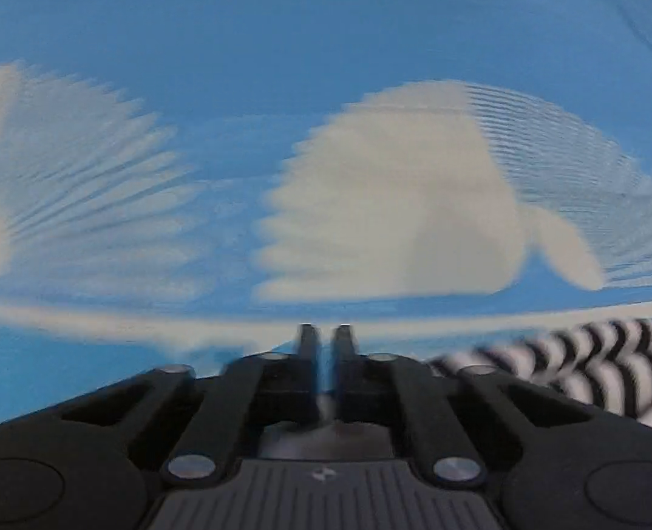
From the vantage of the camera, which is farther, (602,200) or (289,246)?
(602,200)

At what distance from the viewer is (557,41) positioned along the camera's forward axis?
1.009 ft

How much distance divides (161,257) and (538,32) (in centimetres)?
33.5

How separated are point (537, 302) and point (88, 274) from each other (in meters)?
0.207

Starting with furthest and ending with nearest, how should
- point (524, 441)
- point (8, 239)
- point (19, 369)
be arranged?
point (8, 239) → point (19, 369) → point (524, 441)

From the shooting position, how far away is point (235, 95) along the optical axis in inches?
9.54

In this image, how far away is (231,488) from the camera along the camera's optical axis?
59 mm

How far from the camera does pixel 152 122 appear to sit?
0.228m

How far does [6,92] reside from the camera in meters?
0.229

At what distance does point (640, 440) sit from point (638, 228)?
0.711ft

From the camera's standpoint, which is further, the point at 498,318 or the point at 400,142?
the point at 400,142

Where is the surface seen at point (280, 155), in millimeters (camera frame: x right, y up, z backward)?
(-23, 55, -224)

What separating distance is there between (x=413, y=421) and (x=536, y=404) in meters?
0.027

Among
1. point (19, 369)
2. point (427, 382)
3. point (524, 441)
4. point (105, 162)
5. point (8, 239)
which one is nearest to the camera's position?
point (524, 441)

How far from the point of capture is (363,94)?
0.823 feet

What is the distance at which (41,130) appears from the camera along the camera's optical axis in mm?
219

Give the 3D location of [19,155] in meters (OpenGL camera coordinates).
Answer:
(-0.175, 0.058, -0.209)

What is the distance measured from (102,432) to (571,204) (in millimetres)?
247

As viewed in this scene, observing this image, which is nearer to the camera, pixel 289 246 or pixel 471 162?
pixel 289 246

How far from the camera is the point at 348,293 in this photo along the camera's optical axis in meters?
0.192

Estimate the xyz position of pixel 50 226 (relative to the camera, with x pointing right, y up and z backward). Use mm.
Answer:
(-135, 16, -192)

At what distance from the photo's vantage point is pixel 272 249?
0.199m

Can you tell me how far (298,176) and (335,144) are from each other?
3.0 centimetres
